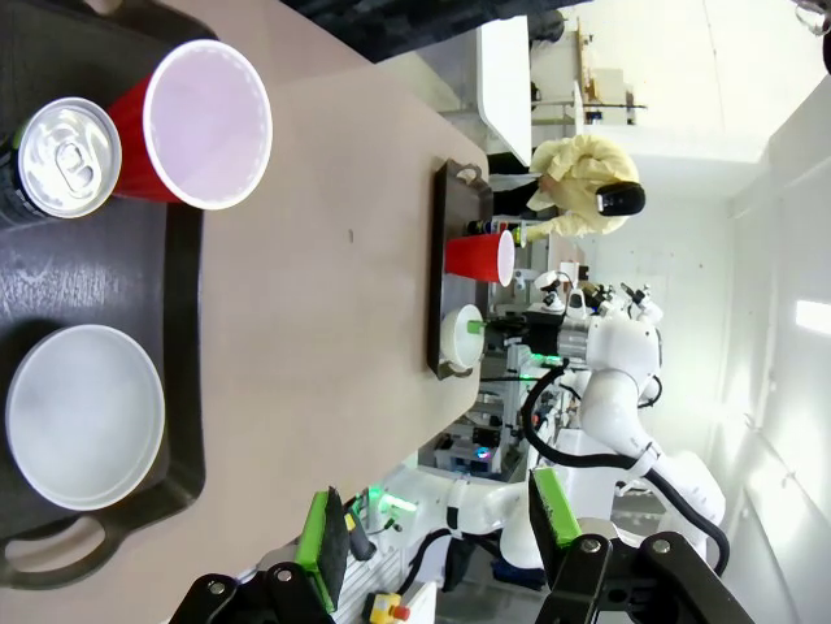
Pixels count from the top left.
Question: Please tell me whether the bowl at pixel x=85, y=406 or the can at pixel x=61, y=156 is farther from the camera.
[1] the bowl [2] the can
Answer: 1

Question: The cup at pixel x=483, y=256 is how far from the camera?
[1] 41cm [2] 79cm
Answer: 2

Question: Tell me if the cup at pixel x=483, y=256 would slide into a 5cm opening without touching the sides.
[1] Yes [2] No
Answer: 2

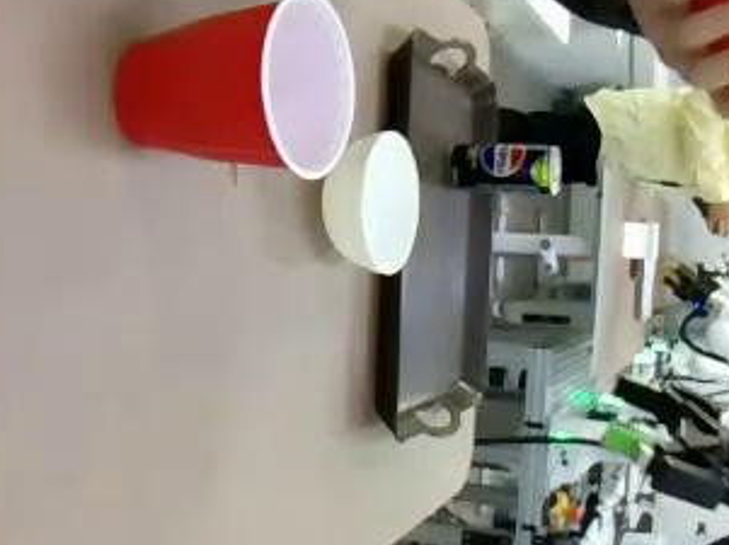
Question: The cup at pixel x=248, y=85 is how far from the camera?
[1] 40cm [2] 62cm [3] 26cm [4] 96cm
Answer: 1

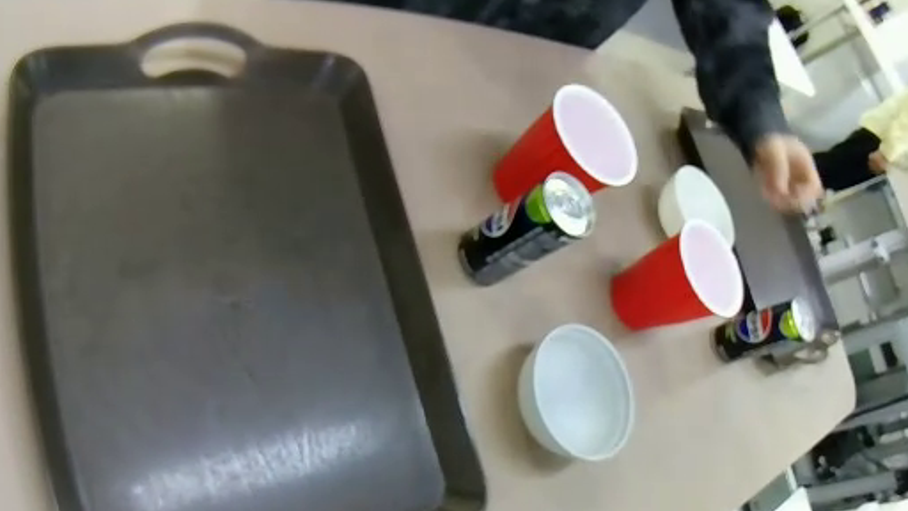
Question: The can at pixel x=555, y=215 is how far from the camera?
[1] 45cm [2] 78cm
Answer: 1

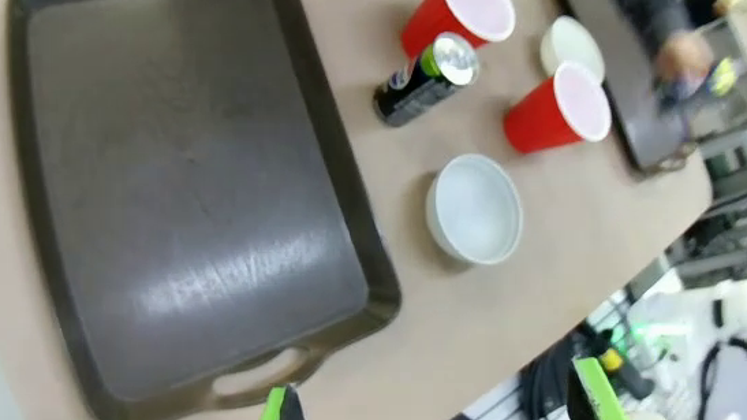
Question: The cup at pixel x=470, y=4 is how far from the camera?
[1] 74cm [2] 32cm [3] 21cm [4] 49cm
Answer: 4

